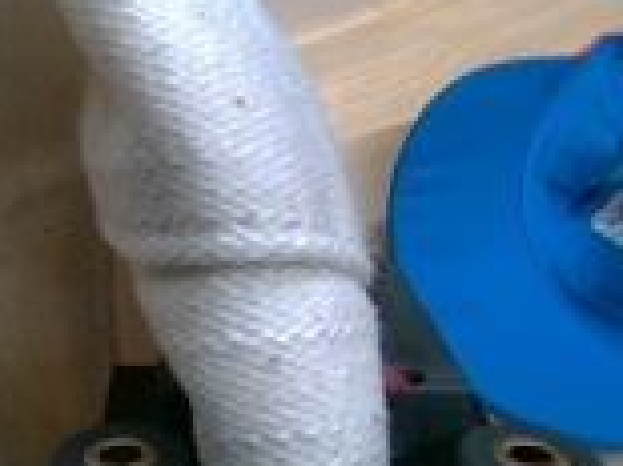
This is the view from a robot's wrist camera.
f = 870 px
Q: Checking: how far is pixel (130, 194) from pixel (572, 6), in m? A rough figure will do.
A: ~0.49 m.
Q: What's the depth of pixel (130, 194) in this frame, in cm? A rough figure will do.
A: ~8 cm.
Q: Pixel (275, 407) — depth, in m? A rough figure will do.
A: ~0.07 m.
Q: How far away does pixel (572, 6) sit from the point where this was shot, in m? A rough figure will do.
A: ~0.53 m.
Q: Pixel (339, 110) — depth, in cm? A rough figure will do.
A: ~38 cm.
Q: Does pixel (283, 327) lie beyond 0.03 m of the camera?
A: Yes.
